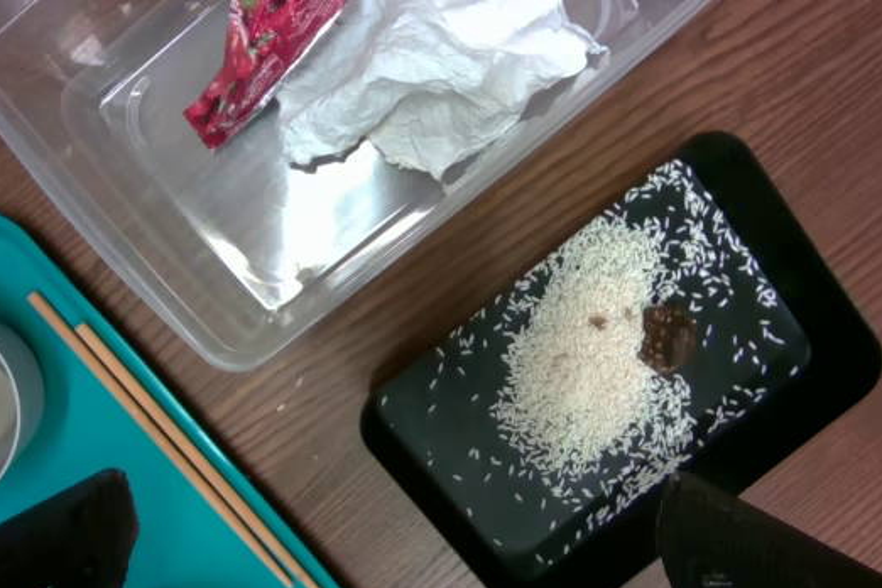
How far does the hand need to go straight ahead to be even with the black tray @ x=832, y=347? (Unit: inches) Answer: 9.2 inches forward.
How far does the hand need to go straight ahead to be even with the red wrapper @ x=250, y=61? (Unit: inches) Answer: 9.4 inches forward.
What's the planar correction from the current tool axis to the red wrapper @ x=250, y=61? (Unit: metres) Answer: Go 0.076 metres to the left and 0.067 metres up.
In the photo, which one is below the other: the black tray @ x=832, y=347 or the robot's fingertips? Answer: In the photo, the robot's fingertips are below the black tray @ x=832, y=347.
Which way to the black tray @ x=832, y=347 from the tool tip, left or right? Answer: Going by the photo, right.
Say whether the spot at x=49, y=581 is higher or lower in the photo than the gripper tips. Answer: In the photo, the spot at x=49, y=581 appears lower than the gripper tips.
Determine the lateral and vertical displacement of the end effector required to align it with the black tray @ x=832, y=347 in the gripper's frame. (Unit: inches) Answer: In the gripper frame, pointing the fingers straight at the black tray @ x=832, y=347 calls for a shift of 11.0 inches to the right and 3.9 inches down.
